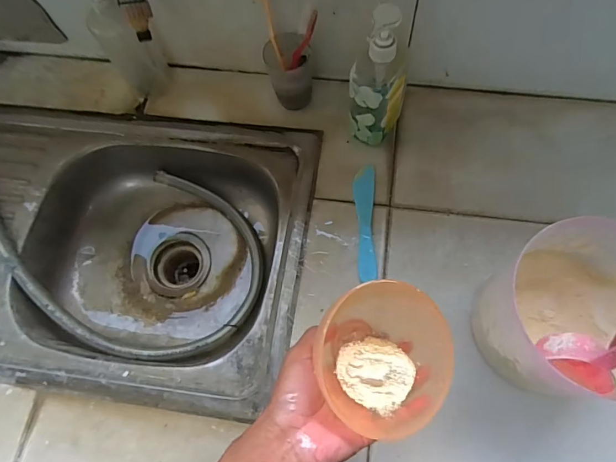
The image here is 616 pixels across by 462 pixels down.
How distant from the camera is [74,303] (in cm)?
64.5

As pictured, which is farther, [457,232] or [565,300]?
[457,232]

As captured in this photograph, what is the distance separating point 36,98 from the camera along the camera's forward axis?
66.9cm

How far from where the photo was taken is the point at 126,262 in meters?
0.694

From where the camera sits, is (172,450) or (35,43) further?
(35,43)

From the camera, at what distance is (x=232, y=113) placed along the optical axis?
2.094 feet

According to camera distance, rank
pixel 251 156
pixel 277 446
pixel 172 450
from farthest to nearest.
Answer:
pixel 251 156
pixel 172 450
pixel 277 446

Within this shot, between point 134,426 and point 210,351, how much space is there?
13.9cm

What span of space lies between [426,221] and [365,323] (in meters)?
0.210

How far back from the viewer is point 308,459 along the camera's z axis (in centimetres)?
30.4

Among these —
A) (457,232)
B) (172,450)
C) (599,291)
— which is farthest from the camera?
(457,232)

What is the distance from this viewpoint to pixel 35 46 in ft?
2.246

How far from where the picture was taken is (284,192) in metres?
0.593

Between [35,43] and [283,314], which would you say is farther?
[35,43]

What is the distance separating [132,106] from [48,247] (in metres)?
0.253

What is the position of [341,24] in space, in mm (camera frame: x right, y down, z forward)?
(45, -275, 541)

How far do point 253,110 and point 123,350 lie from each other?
39.4 cm

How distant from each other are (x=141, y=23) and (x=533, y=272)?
1.744ft

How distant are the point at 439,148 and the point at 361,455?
0.417 m

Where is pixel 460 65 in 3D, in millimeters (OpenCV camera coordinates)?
(263, -284, 689)

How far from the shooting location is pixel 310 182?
589 millimetres

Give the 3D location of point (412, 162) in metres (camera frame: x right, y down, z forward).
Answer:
(0.151, -0.098, 0.584)

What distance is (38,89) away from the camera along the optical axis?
679mm
